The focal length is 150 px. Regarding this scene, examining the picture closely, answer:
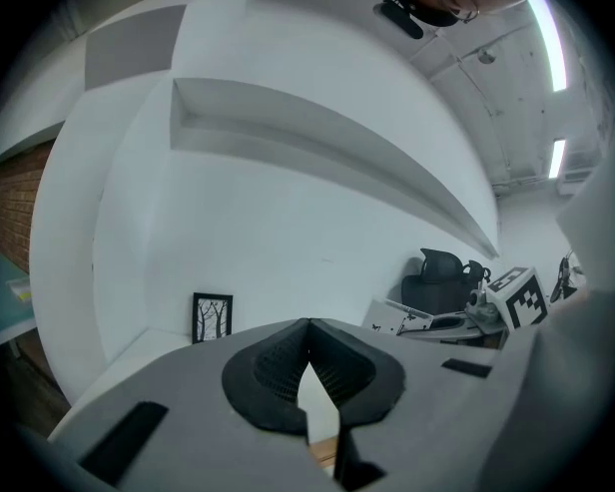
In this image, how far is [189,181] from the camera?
1.172ft

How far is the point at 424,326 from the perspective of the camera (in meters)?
0.155

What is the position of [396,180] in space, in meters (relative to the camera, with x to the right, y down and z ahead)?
(0.458, -0.338, 0.671)

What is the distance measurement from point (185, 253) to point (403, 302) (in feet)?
2.683

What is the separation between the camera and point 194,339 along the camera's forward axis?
315 millimetres

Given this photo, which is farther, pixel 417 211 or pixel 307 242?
pixel 417 211

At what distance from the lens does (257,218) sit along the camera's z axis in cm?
43.5

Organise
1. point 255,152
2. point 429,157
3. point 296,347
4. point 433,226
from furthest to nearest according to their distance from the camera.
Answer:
point 433,226
point 429,157
point 255,152
point 296,347

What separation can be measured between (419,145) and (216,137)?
0.833 metres

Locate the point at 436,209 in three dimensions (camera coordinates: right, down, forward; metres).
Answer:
(0.911, -0.259, 0.857)

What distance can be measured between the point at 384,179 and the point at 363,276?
18.72 inches

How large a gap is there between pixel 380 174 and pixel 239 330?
849 millimetres

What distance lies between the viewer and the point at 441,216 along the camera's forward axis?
0.888 meters

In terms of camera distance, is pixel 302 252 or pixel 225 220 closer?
pixel 225 220

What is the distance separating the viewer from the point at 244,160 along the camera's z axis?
418 mm

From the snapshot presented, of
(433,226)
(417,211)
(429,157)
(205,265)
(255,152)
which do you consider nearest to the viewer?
(205,265)

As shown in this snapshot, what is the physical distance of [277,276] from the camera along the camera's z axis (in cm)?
45.2

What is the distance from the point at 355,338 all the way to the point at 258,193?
45.8 centimetres

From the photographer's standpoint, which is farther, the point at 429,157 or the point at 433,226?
the point at 433,226

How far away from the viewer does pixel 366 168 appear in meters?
0.604

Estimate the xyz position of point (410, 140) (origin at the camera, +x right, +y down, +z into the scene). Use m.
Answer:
(0.443, -0.454, 0.492)

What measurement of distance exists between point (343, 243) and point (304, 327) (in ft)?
1.555

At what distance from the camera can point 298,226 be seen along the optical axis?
0.482 m
